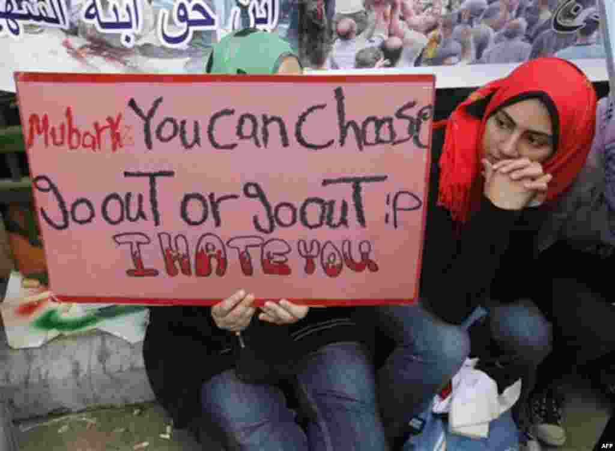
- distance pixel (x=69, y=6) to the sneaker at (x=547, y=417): 1.41 meters
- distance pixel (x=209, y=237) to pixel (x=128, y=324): 0.69 meters
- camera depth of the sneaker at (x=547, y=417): 2.02 meters
